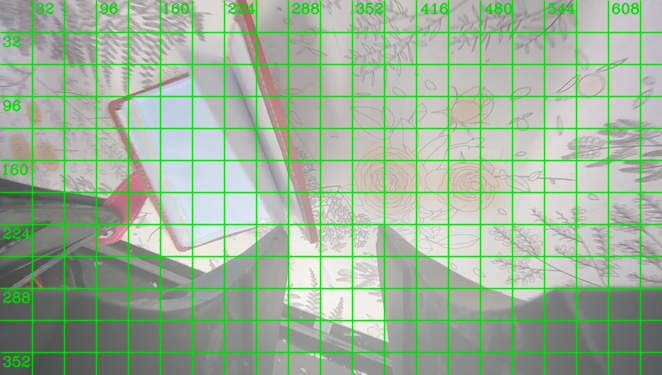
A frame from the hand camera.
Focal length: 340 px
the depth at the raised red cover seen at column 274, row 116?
Approximately 13.8 cm.
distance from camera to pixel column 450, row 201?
Approximately 17.6 cm.
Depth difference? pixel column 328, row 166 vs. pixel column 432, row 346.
Approximately 13.2 cm.
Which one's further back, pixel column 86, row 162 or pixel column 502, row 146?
Pixel column 86, row 162.
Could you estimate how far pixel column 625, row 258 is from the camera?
Approximately 15.2 cm.
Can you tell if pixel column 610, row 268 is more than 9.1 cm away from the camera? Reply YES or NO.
YES.
